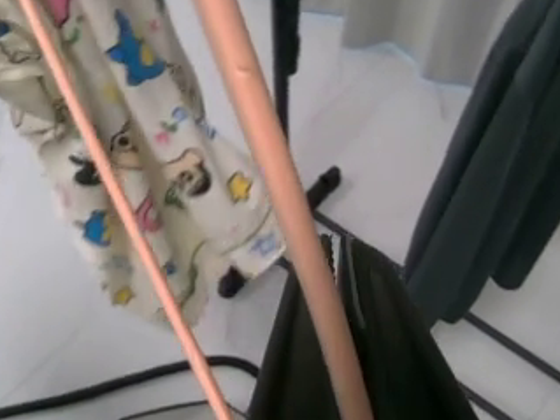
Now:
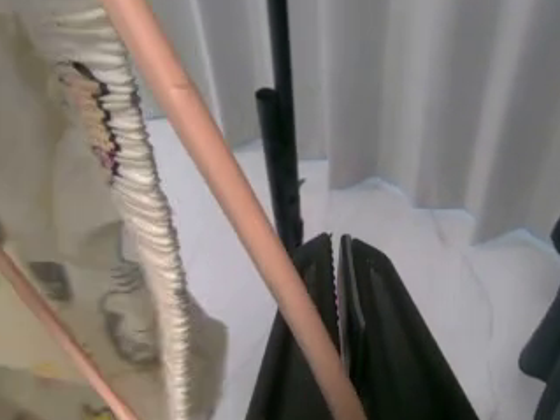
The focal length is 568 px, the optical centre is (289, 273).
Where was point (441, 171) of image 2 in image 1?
[455, 42]
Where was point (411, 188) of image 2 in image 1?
[423, 59]
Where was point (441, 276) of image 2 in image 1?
[433, 149]
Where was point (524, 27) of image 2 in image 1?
out of view
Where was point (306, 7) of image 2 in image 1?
out of view
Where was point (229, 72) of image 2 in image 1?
out of view
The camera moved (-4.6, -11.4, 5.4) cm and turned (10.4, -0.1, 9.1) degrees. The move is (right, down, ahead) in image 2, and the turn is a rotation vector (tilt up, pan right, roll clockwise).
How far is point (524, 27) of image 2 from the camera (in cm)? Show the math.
In image 1: out of view, so can't triangulate
Estimated depth ~ 105.4 cm
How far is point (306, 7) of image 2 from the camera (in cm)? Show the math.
In image 1: out of view, so can't triangulate
Estimated depth ~ 130.3 cm
